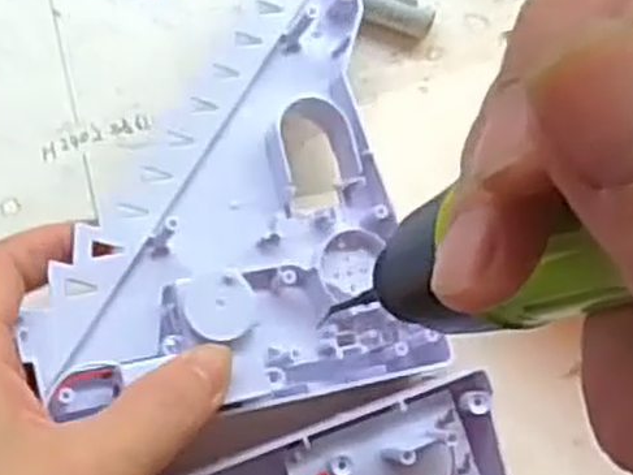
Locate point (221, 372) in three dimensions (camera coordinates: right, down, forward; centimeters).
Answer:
(-2.9, 4.0, 27.6)

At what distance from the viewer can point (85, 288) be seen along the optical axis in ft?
0.94

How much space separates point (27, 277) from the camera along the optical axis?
27.9cm

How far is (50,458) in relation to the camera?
0.23 metres

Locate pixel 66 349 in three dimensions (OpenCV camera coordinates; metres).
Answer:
(-0.076, 0.034, 0.280)

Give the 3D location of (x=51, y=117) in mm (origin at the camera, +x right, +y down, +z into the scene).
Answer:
(-95, -42, 338)

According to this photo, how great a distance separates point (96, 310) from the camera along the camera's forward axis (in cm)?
28.8

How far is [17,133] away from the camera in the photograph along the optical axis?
13.16 inches

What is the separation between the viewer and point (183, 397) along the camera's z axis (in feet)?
0.85

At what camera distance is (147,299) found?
0.975 ft

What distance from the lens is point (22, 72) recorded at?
13.44 inches

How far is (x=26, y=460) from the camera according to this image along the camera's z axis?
0.739 ft
